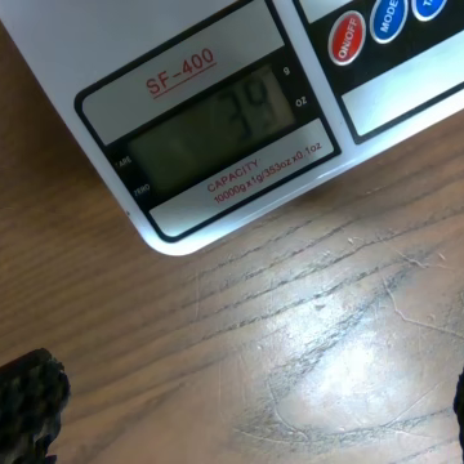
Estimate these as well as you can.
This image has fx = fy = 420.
**Please tell me the depth of the scale as seen from the camera. I need it in millimeters.**
132

**The display — how long is it, in millimeters?**
51

**What's the distance to the display from the camera position, in millimeters?**
136

**From this photo, how wide is the display, in millimeters?**
21

